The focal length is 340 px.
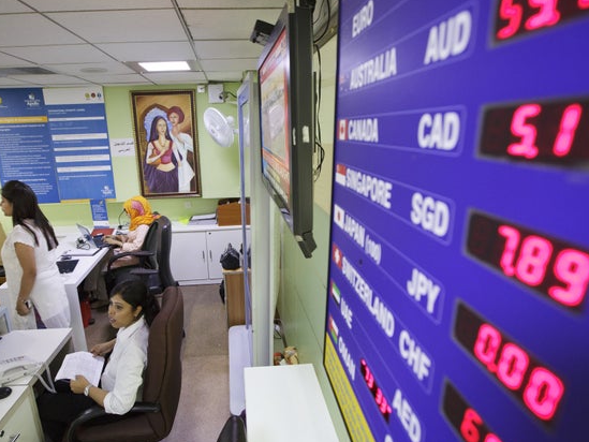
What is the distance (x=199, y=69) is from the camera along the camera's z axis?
10.6 feet

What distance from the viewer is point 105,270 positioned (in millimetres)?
3449

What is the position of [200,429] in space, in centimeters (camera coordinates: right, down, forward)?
(-64, 139, 225)

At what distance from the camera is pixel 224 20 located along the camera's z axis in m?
1.86

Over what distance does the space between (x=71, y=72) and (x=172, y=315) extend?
277 cm

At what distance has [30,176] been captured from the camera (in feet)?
13.3

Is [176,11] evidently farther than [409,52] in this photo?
Yes

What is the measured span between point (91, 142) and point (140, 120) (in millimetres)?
661

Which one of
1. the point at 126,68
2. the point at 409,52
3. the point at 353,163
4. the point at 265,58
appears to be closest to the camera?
the point at 409,52

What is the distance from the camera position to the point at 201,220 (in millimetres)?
4292

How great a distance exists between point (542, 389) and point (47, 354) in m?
2.20

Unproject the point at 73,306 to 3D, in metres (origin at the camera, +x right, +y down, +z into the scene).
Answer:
(-1.82, 0.70, 2.69)

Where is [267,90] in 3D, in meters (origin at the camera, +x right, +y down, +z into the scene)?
(-0.10, -0.48, 1.25)

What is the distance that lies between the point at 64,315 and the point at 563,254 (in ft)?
9.72

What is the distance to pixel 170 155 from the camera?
4160mm

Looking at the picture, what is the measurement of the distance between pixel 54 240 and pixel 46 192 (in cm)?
241

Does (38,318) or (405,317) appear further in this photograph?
(38,318)

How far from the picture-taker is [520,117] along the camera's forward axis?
14.7 inches

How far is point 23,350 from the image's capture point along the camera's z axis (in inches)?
70.8

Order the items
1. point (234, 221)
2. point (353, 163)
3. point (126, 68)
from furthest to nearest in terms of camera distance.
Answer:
point (234, 221) → point (126, 68) → point (353, 163)

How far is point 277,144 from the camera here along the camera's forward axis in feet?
3.77

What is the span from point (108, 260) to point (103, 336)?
74cm
